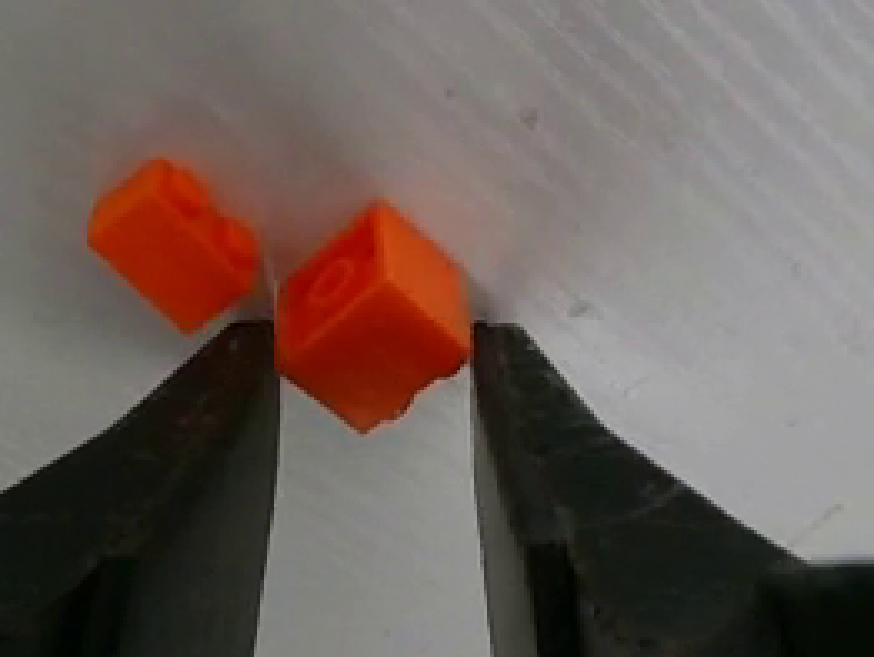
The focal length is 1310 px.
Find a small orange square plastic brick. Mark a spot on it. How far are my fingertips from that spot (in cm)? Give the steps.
Where the fingertips would meet: at (365, 348), depth ≈ 14.9 cm
Small orange square plastic brick: at (375, 321), depth ≈ 13.3 cm
Forward = object depth − fingertip depth = 13.3 − 14.9 = -1.6 cm
Right of the fingertips ≈ 0.2 cm
Down from the fingertips ≈ -0.4 cm
Distance = √(forward² + right² + down²) = √((-1.6)² + 0.2² + (-0.4)²) = 1.7 cm
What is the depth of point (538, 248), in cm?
14.6
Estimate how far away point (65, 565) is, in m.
0.08
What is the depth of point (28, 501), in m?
0.09
